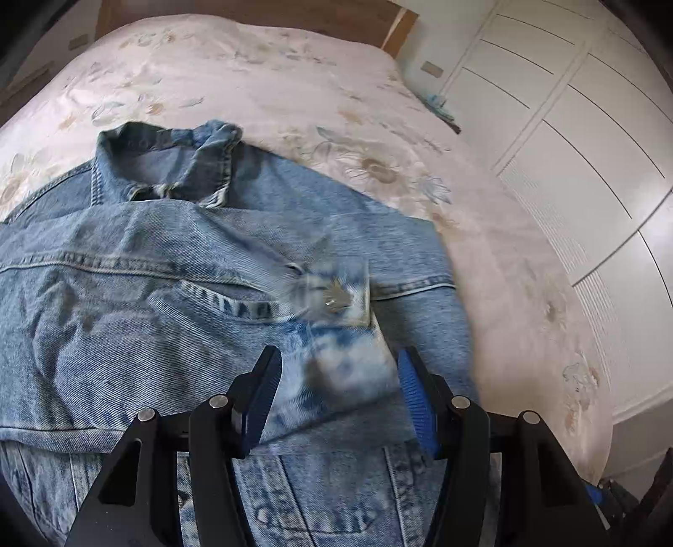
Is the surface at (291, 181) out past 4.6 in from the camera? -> Yes.
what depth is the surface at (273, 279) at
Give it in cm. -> 16.5 cm.
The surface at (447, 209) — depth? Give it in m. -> 0.342 m.
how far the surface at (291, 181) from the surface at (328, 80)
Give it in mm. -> 576 mm.
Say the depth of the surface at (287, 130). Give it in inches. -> 12.6 in.
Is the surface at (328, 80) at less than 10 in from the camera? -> No.
